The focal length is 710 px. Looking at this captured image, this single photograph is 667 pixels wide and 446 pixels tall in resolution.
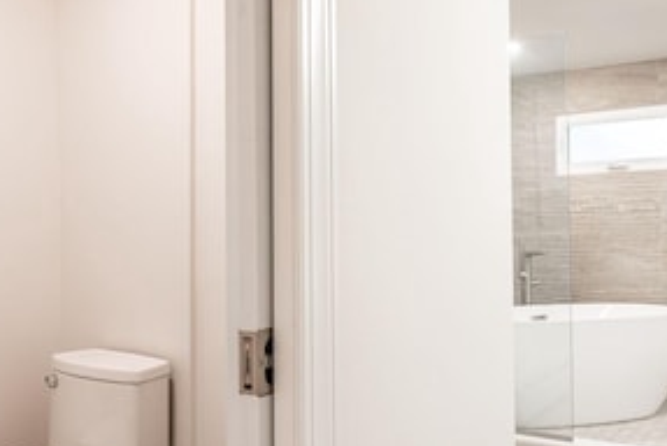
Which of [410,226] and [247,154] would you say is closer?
[247,154]

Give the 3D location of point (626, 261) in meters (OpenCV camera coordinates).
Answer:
(2.09, 0.27, 4.82)

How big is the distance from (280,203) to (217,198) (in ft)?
4.24

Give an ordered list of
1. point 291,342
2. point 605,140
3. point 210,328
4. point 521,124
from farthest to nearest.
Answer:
point 605,140 → point 521,124 → point 210,328 → point 291,342

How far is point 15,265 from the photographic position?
262 cm

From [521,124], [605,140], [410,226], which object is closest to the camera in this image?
[410,226]

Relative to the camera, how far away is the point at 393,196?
1299 millimetres

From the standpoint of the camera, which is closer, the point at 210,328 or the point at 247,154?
the point at 247,154

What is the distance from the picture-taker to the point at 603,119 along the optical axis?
494 cm

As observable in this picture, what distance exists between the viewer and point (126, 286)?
254cm

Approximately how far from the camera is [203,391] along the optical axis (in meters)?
2.36

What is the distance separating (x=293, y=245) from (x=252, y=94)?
24 centimetres

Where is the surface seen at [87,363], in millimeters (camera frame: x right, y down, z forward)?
(-788, 458, 2401)

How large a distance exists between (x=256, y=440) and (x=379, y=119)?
579mm

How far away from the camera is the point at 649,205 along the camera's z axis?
15.5 feet

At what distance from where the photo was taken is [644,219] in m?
4.75

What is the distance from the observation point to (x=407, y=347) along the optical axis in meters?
1.33

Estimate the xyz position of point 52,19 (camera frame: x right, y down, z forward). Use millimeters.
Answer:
(-1020, -748, 2747)

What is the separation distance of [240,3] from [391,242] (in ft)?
1.59

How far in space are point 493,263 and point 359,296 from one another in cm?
61

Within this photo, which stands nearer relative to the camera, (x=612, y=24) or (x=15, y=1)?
(x=15, y=1)

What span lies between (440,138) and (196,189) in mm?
1126

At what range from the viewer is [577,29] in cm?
407
